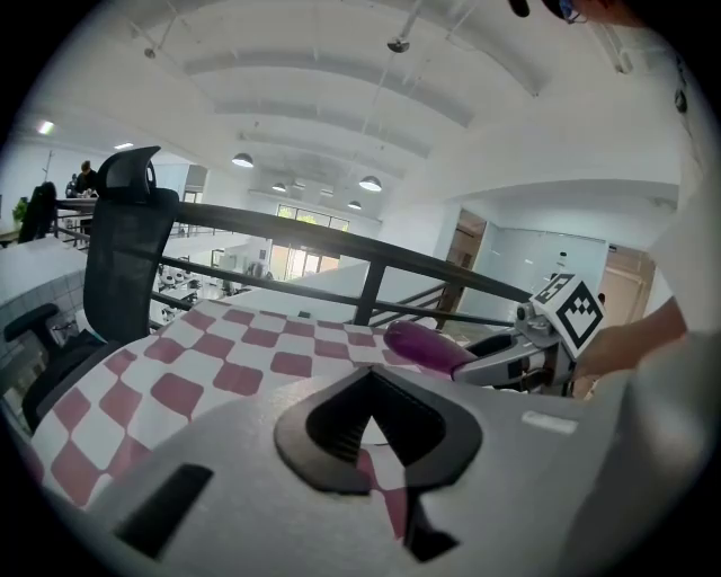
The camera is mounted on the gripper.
Depth of the spot at (410,351) from the viewer? (in meters) Just the number.
Answer:
0.19
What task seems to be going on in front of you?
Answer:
Handling a purple object with a gripper
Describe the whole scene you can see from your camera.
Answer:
You are over a table with a checked cloth beside a dark railing, in a bright white room with a curved ceiling and hanging lamps. Another gripper with a black-and-white marker cube is on the right, with a purple object at its jaws and a person's arm behind it. A black mesh office chair stands on the left, and a lower floor is visible beyond the railing.
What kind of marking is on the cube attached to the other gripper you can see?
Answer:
Black-and-white square marker patterns
